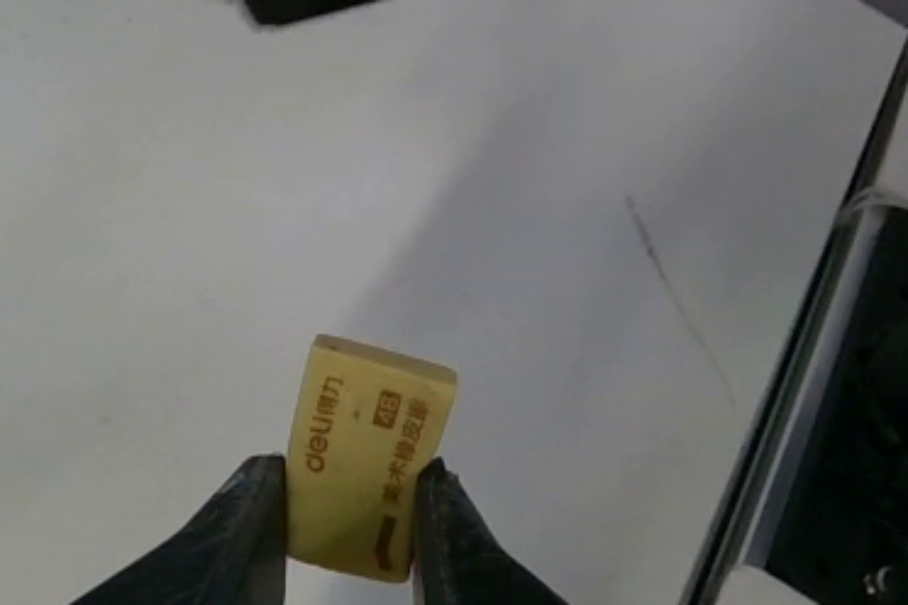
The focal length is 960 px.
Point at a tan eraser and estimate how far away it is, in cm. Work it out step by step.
Pixel: (374, 406)
Opposite edges: (333, 569), (388, 352)
Size in the image = sqrt((388 - 333)^2 + (569 - 352)^2) = 224 px
Physical size ≈ 3.5 cm
Depth = focal length * physical size / size in the image = 960 * 3.5 / 224 = 15.0 cm
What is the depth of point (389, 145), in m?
0.40
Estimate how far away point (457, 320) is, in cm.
36.4
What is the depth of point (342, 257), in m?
0.37
